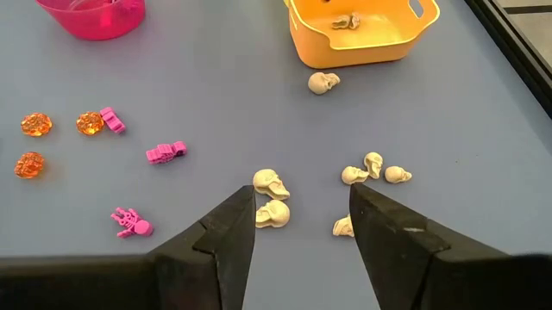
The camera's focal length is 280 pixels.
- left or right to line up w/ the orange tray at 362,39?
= right
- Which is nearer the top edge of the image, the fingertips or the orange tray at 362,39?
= the orange tray at 362,39
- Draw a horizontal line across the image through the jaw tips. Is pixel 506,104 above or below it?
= above
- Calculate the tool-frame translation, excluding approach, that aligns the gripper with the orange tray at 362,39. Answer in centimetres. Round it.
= right: 10, then up: 7
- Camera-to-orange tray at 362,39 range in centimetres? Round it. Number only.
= 35
